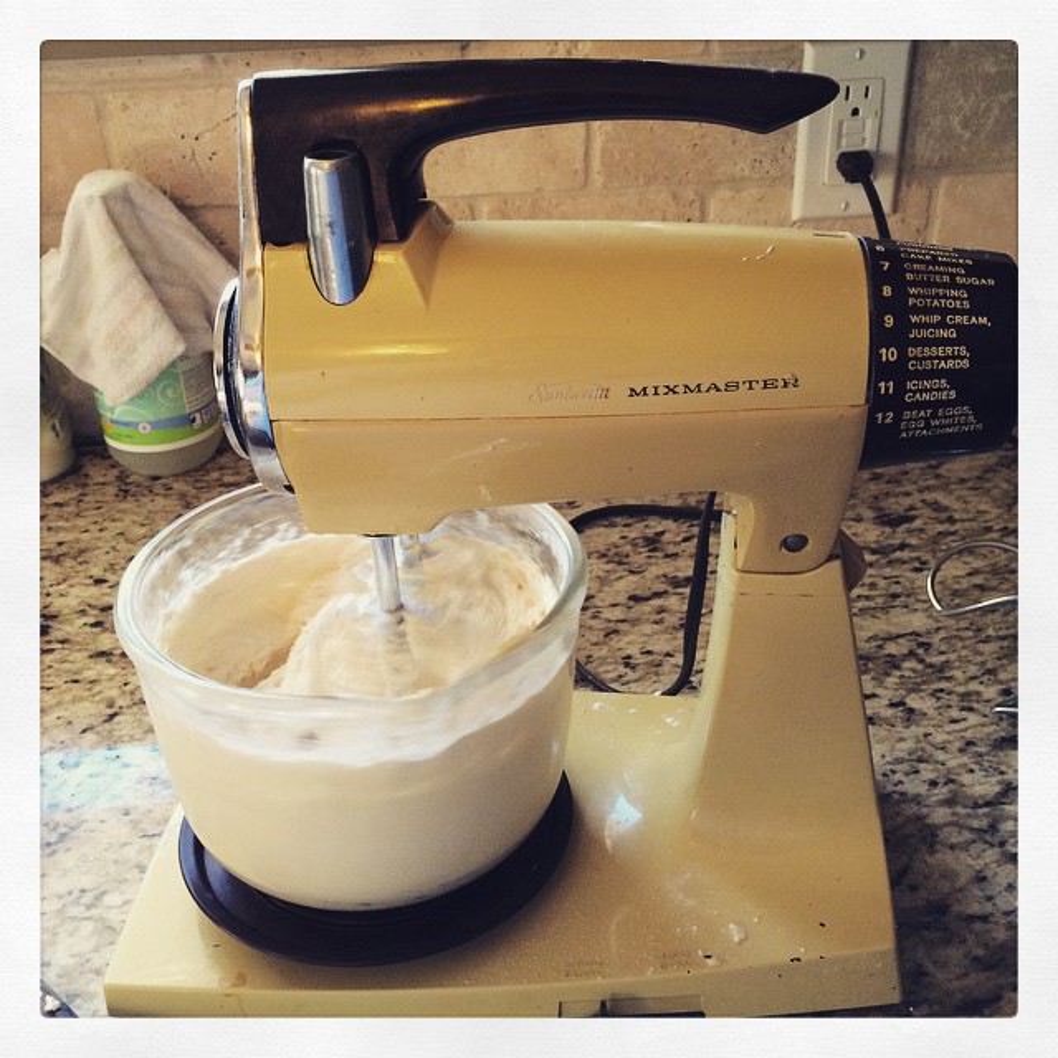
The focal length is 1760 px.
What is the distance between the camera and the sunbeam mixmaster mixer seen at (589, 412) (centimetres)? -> 62.6
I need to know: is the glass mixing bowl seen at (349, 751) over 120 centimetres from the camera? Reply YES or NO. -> NO
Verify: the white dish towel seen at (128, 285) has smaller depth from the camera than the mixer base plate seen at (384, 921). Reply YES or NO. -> NO
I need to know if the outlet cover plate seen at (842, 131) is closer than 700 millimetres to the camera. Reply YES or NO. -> NO
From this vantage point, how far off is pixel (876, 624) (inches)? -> 34.9
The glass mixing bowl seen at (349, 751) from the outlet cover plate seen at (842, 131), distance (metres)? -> 0.528
